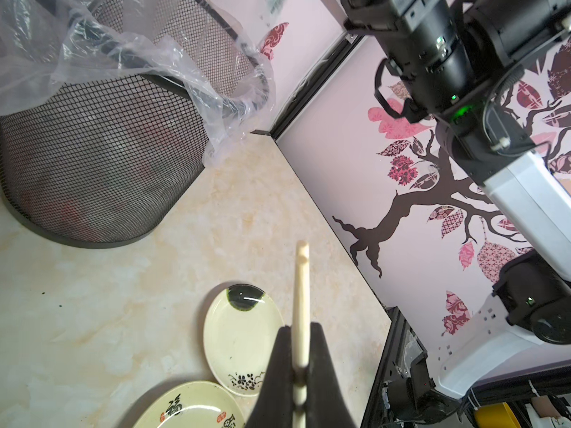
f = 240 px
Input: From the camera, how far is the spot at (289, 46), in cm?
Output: 65.3 cm.
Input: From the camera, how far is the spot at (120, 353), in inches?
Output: 11.4 in.
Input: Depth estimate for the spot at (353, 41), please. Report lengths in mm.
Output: 725 mm.
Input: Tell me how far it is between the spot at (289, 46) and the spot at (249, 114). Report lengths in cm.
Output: 56.3 cm.
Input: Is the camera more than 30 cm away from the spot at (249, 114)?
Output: No.
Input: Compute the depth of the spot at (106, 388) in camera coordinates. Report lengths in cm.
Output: 26.8 cm.
